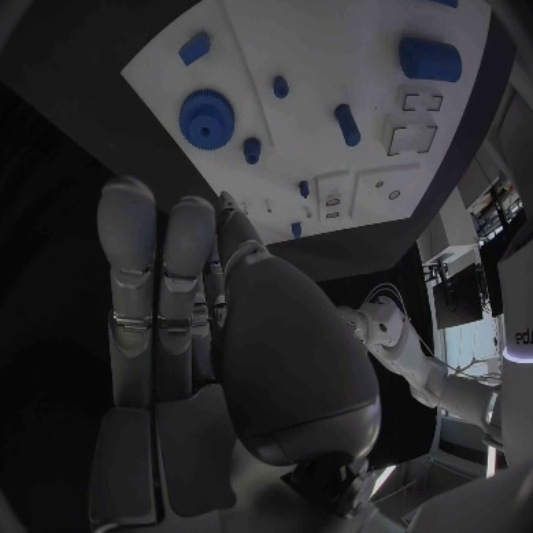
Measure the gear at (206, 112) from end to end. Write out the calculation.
Actual size: about 5.5 cm
Opposite edges: (206, 89), (206, 150)
Size in the image = 150 - 89 = 61 px
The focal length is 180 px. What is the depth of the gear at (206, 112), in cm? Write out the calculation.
Distance from the camera = focal length * actual size / size in the image = 180 * 5.5 / 61 = 16.2 cm
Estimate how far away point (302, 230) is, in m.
0.395
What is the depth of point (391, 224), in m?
0.358
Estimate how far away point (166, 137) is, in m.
0.200
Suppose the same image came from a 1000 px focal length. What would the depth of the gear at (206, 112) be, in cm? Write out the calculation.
Distance from the camera = focal length * actual size / size in the image = 1000 * 5.5 / 61 = 90.2 cm
